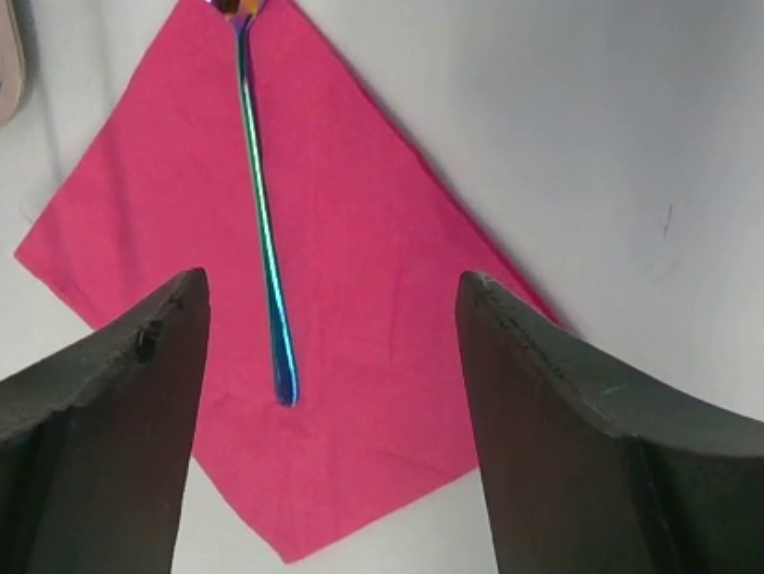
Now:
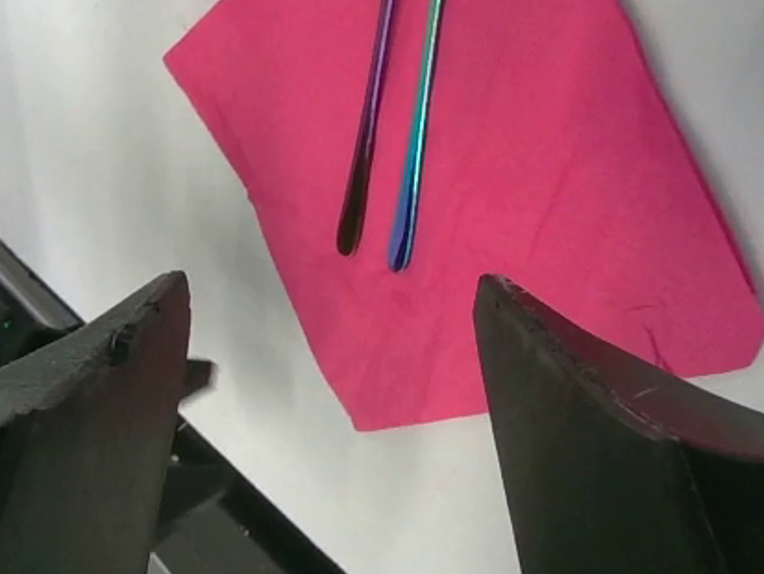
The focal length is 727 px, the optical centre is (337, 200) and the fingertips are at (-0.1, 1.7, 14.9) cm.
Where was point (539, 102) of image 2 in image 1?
[361, 224]
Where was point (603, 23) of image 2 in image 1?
[390, 149]
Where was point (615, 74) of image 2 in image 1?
[411, 189]
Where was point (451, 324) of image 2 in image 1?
[342, 436]
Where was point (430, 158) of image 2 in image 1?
[286, 291]
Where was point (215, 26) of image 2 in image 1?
[59, 214]
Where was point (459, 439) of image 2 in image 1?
[381, 543]
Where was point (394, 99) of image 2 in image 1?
[242, 246]
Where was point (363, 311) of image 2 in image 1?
[261, 447]
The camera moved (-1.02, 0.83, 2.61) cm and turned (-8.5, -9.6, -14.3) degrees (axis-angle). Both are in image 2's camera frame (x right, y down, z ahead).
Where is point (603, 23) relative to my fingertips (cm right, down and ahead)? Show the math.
Same point in image 1: (390, 149)
Lens distortion: small
Without the rotation = (390, 149) rotated by (8.5, 9.6, 14.3) degrees = (542, 68)
Parallax in x = 542 − 603 = -61 px
Pixels from centre = 542 − 337 = 205 px
Depth = (focal length × move right − pixels from centre × move ahead) / parallax = (727 × (-1.02) − 205 × 2.61) / (-61) = (-741.54 − 535.05) / (-61) = -1276.59 / (-61) = 20.9 cm
Right of the camera = (x − centre x) × depth / focal length = (603 − 337) × 20.9 / 727 = 7.6 cm
Down from the camera = (y − centre y) × depth / focal length = (23 − 200) × 20.9 / 727 = -5.1 cm
From the fingertips = (right, down, depth) − fingertips = (7.6, -5.1, 20.9) − (-0.1, 1.7, 14.9) = (7.7, -6.8, 6.0) cm
Between the fingers? no
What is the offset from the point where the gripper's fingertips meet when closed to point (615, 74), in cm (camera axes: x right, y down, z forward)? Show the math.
Same point in image 1: (411, 189)
Lens distortion: small
Without the rotation = (411, 189) rotated by (8.5, 9.6, 14.3) degrees = (552, 114)
Parallax in x = 552 − 615 = -63 px
Pixels from centre = 552 − 337 = 215 px
Depth = (focal length × move right − pixels from centre × move ahead) / parallax = (727 × (-1.02) − 215 × 2.61) / (-63) = (-741.54 − 561.15) / (-63) = -1302.69 / (-63) = 20.7 cm
Right of the camera = (x − centre x) × depth / focal length = (615 − 337) × 20.7 / 727 = 7.9 cm
Down from the camera = (y − centre y) × depth / focal length = (74 − 200) × 20.7 / 727 = -3.6 cm
From the fingertips = (right, down, depth) − fingertips = (7.9, -3.6, 20.7) − (-0.1, 1.7, 14.9) = (8.0, -5.3, 5.8) cm
Between the fingers? no
